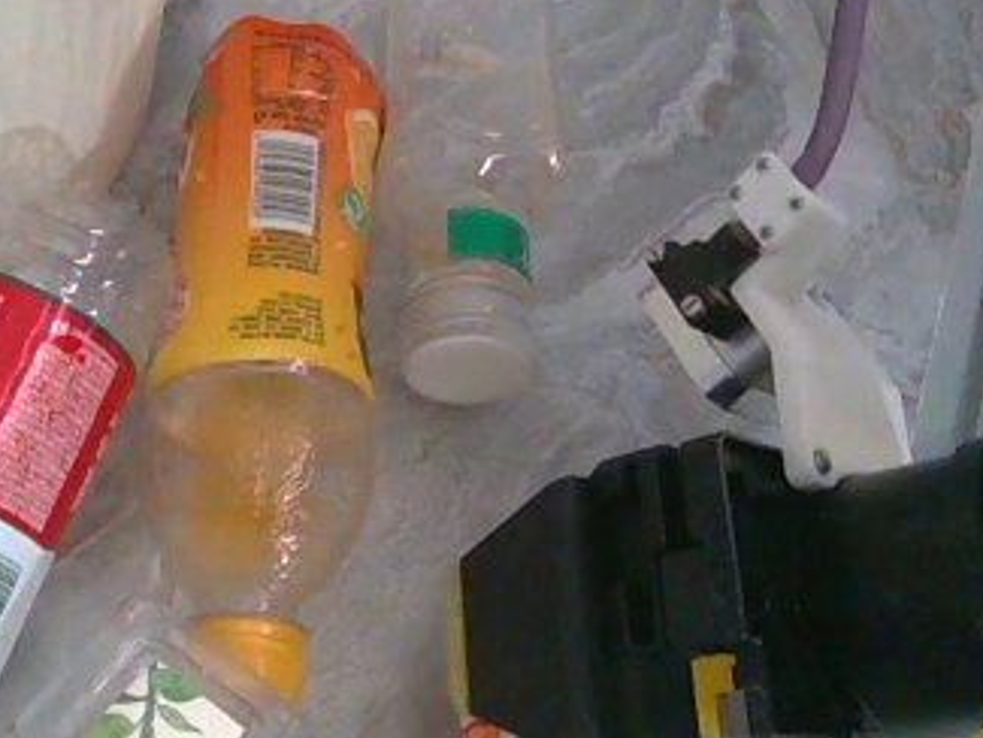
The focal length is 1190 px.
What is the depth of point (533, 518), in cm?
25.9
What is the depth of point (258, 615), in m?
0.286
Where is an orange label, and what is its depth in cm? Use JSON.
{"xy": [282, 122], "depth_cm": 34.4}
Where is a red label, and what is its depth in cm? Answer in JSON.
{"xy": [46, 382], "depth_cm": 28.2}
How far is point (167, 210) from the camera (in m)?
0.398
